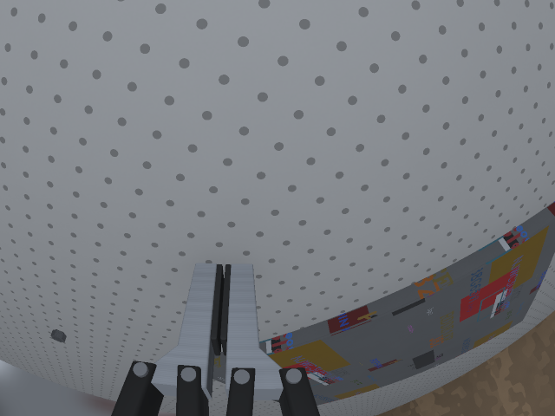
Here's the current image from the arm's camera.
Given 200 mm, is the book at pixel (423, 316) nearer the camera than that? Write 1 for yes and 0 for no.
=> 1
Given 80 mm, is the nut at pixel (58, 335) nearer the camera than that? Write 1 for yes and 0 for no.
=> 0
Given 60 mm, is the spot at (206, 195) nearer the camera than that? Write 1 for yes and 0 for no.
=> 0
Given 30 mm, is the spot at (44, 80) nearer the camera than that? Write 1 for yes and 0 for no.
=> 0
